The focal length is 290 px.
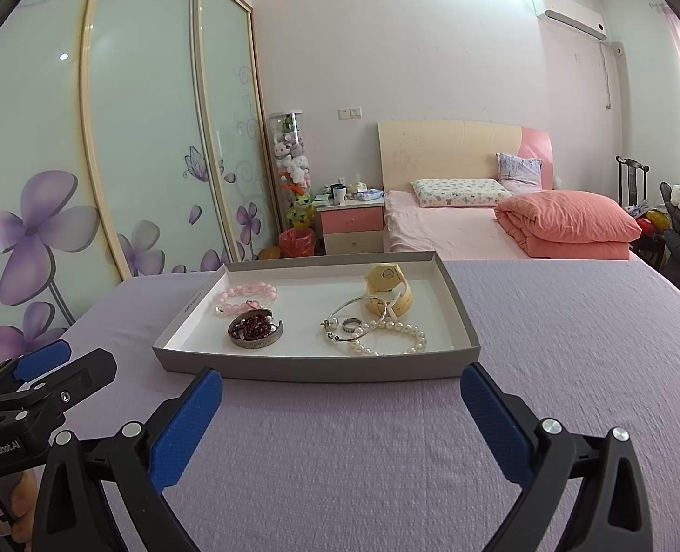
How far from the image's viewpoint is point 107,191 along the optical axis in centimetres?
70.6

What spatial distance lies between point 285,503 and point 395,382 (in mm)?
140

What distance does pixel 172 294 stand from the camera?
1.445ft

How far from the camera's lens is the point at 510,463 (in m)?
0.059

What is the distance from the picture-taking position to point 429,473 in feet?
0.511

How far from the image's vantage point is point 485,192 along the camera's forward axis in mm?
1648

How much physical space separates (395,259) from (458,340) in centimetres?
16.8

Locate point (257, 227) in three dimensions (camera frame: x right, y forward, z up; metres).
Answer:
(-0.580, 1.952, 0.347)

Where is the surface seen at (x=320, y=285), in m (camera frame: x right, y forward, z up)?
(-0.027, 0.401, -0.014)

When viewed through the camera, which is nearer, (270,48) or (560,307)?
(560,307)

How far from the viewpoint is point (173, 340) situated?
29.3 cm

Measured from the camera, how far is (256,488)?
15.6cm

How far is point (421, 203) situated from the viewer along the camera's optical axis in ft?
5.702

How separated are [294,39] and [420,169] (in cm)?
147.2

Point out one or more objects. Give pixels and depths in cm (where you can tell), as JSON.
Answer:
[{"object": "ring", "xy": [353, 324]}, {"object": "pink bead bracelet", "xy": [246, 296]}, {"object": "grey shallow box", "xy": [306, 371], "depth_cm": 23.7}, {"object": "pearl bracelet", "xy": [393, 341]}, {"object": "floral wardrobe", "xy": [86, 168]}, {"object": "yellow watch", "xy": [389, 288], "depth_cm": 36.5}]

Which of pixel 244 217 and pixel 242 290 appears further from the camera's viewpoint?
pixel 244 217

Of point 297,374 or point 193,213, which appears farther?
point 193,213

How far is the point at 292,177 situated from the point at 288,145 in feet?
0.807
